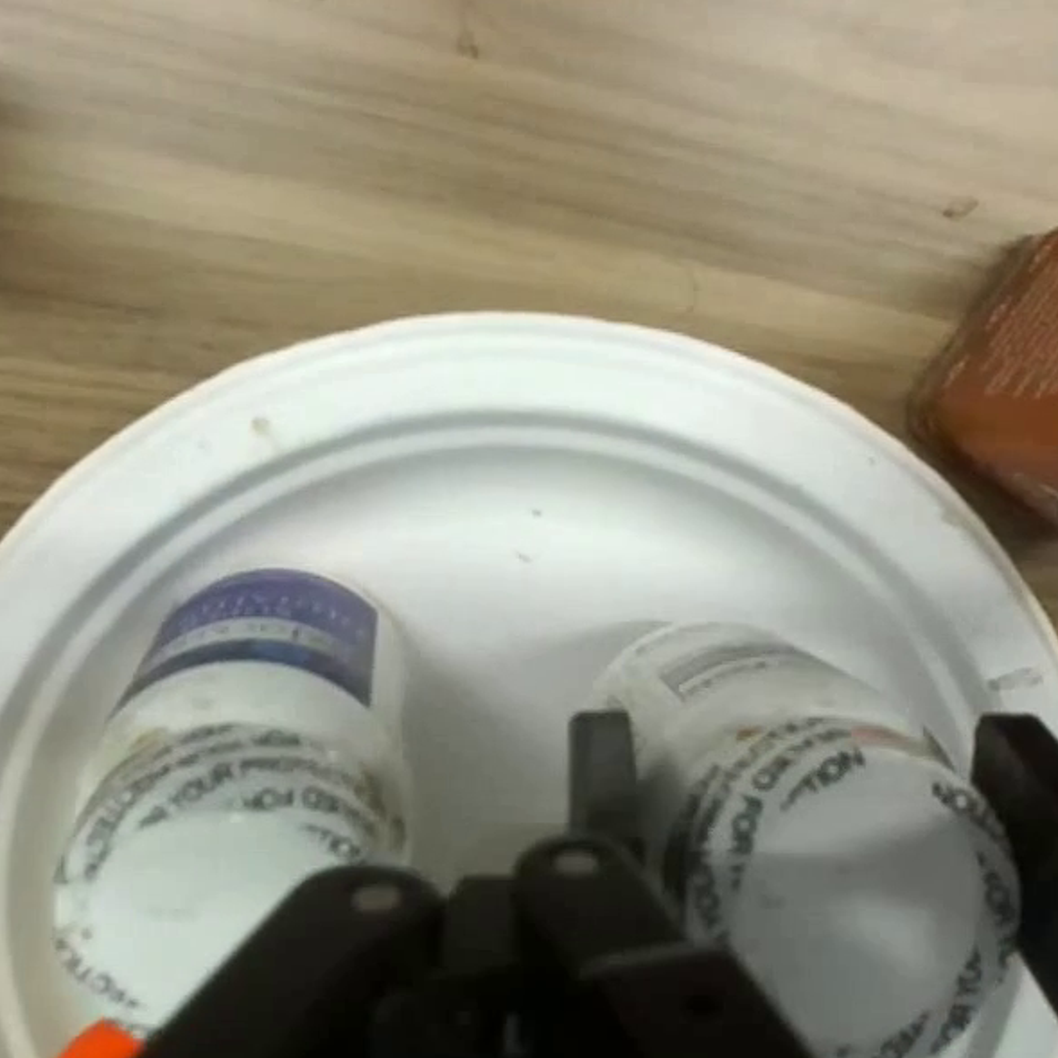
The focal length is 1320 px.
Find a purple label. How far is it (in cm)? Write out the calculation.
Location: (281, 618)
Endpoints: (157, 636), (374, 638)
Apparent span = sqrt((374 - 157)^2 + (638 - 636)^2) = 217 px
Real span: about 3.4 cm
Depth = focal length * real span / apparent span = 1320 * 3.4 / 217 = 20.7 cm
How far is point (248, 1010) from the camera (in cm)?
10.2
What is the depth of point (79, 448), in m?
0.227
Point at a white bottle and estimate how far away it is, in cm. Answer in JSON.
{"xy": [830, 852], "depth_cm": 14.6}
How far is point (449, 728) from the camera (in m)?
0.243
